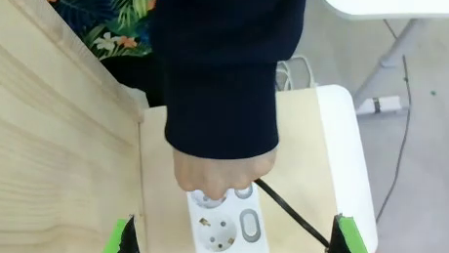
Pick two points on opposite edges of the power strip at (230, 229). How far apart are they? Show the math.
Actual span ≈ 6.9 cm
Edge pixels: (192, 235), (263, 224)
Span in pixels = √((263 − 192)² + (235 − 224)²) = 72 px
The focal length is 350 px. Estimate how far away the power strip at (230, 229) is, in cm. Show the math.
Distance = focal length × actual span / span in pixels = 350 × 6.9 / 72 = 33.5 cm
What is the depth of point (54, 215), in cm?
18.9
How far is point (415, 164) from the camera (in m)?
1.295
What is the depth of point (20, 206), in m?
0.157
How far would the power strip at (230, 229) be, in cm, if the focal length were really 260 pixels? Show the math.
Distance = focal length × actual span / span in pixels = 260 × 6.9 / 72 = 24.9 cm
